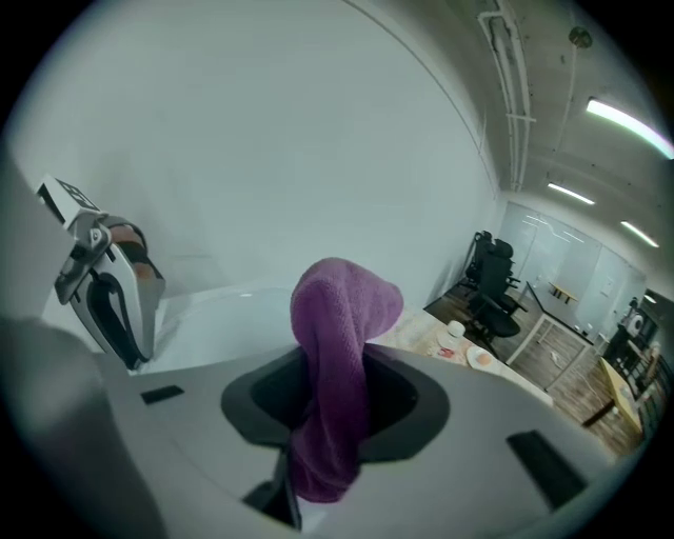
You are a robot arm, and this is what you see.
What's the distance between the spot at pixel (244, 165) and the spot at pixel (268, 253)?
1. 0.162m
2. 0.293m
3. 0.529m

2

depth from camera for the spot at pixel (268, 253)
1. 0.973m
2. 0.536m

2

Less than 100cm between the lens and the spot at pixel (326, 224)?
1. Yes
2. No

1

